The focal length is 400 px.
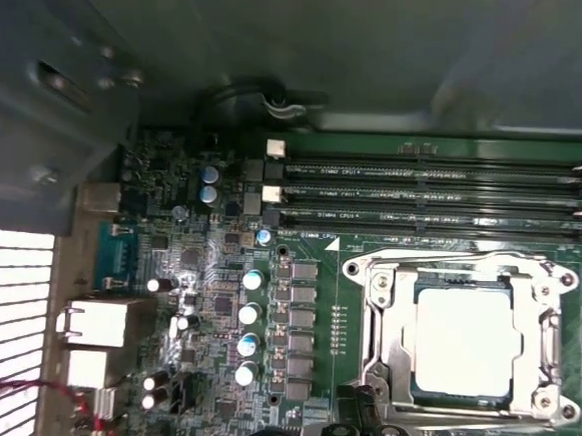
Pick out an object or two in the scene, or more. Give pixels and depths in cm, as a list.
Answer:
- cpu cover (541, 326): 16.4 cm

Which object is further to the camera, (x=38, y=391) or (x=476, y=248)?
(x=476, y=248)

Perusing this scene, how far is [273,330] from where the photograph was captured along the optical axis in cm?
18.0

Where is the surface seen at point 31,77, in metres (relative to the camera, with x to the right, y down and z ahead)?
(-0.067, -0.036, 0.104)

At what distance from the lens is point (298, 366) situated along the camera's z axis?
17.2 centimetres

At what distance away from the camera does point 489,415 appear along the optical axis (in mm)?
163

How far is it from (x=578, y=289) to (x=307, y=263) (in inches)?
4.72

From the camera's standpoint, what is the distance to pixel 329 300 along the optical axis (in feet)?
0.59

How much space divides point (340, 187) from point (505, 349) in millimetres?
98

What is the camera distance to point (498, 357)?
16.2 centimetres

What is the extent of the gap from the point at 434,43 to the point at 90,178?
144 mm

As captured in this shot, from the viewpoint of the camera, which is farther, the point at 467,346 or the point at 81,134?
the point at 467,346

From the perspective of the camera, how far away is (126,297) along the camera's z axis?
0.577 ft

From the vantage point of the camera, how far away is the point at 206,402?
179 mm

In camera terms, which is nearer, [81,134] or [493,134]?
[81,134]

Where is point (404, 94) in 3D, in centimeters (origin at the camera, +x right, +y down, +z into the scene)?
(4.4, -4.8, 15.2)

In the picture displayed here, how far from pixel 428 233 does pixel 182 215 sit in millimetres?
113

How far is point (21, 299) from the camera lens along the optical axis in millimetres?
142
